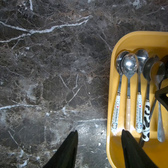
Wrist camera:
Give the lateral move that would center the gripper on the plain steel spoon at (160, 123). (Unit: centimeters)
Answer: 14.9 right
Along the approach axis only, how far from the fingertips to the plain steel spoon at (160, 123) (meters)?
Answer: 0.097
